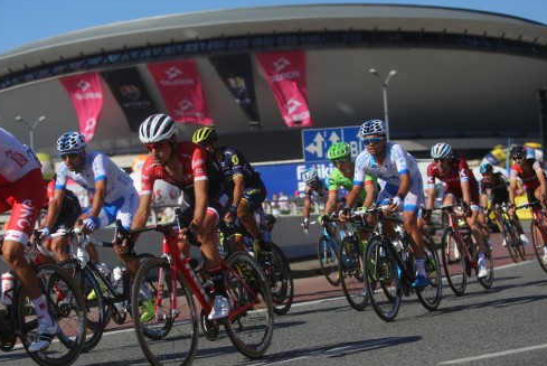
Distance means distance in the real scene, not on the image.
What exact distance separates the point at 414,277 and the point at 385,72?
69.2m

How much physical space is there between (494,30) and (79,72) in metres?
34.9

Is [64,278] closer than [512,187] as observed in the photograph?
Yes

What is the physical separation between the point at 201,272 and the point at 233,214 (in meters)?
3.88

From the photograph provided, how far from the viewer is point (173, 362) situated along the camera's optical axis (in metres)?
6.80

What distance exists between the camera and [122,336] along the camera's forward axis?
10.1 meters

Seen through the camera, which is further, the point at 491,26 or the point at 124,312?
the point at 491,26

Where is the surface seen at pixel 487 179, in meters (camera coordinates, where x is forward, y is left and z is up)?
(16.60, -3.75, 0.06)

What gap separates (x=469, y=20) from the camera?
7677cm

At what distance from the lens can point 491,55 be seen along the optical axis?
79261 millimetres

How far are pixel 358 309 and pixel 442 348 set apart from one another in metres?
3.38

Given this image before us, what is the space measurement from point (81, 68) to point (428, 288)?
238 ft

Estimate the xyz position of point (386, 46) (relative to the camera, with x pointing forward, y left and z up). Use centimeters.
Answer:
(7640, -913, 1102)

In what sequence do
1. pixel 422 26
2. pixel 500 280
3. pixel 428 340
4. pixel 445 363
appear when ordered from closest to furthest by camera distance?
pixel 445 363, pixel 428 340, pixel 500 280, pixel 422 26

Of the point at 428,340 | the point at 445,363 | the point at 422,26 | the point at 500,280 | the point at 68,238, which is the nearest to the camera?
the point at 445,363

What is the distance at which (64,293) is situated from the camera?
25.4 ft

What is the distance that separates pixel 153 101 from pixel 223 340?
70.8 meters

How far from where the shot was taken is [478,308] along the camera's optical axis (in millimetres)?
10448

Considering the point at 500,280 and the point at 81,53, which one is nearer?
the point at 500,280

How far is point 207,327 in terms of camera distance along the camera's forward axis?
23.6ft

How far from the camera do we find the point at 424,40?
78.1 meters

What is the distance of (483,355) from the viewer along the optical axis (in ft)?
23.1

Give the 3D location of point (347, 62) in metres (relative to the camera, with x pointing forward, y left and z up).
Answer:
(76.25, -5.96, 9.75)
